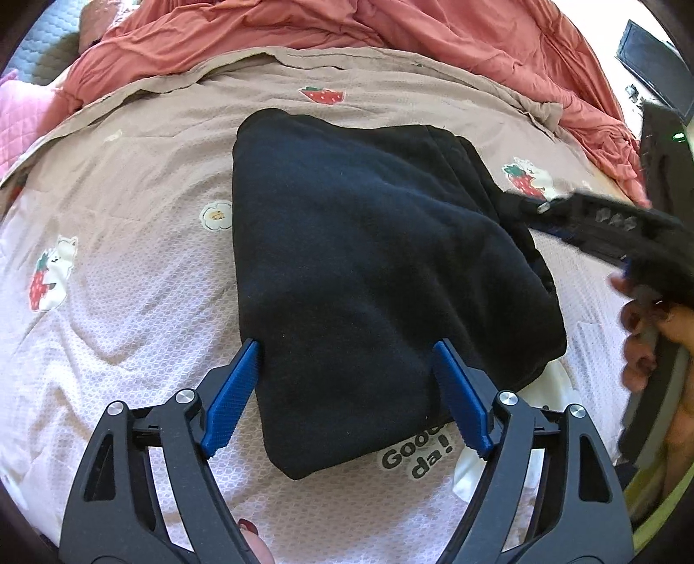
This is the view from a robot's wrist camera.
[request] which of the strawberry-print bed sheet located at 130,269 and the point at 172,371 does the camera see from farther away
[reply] the strawberry-print bed sheet located at 130,269
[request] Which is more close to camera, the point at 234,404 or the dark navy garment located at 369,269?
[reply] the point at 234,404
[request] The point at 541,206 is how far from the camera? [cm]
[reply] approximately 12.8 centimetres
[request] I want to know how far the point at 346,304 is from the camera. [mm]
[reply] approximately 119 millimetres
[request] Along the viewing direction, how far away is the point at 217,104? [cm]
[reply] approximately 26.2 centimetres
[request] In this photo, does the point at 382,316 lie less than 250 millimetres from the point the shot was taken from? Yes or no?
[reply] yes
